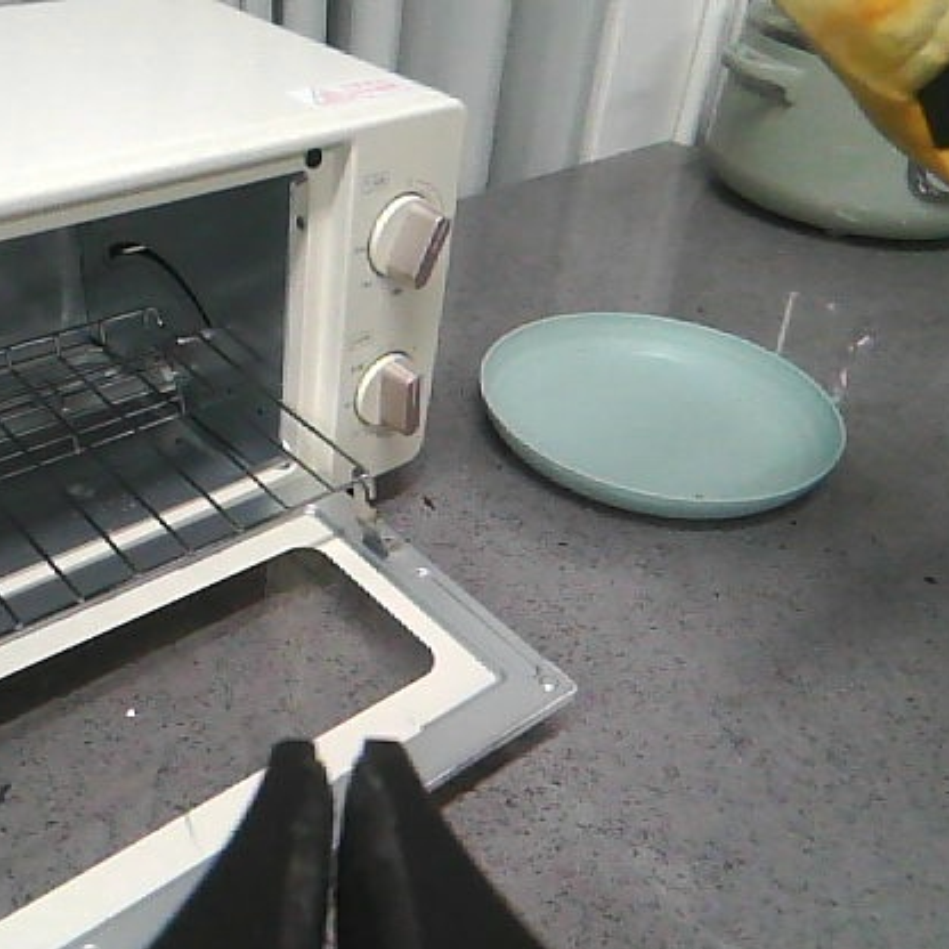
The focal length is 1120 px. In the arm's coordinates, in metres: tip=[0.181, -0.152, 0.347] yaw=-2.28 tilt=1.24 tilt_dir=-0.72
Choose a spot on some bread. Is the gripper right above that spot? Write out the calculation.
Bread: at (913, 60)
Where the gripper would land: below the image
Offset right in the image ≈ 0.177 m
Offset up in the image ≈ 0.289 m
Image right, in the arm's axes = (cos(yaw), sin(yaw)) = (cos(-2.28), sin(-2.28)) = (-0.651, -0.759)
Image up, in the arm's axes = (-sin(yaw), cos(yaw)) = (0.759, -0.651)
Move = offset right × image right + offset up × image up = 0.177 × (-0.651, -0.759) + 0.289 × (0.759, -0.651) = (0.104, -0.322) m
New position = tip + move = (0.181, -0.152) + (0.104, -0.322) = (0.285, -0.474) m
Distance to move = √(0.104² + (-0.322)²) = 0.338 m
Lined up (within 0.02 m)? 0.338 ≥ 0.02, so no
